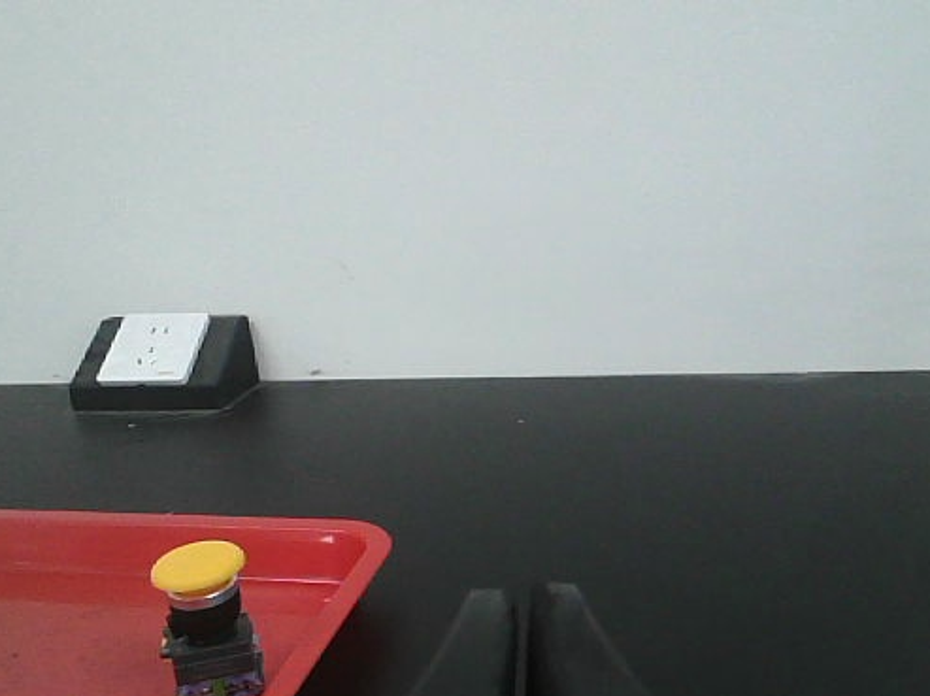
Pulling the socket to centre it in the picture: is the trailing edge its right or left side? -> Left
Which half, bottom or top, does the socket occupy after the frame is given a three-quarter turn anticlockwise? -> Top
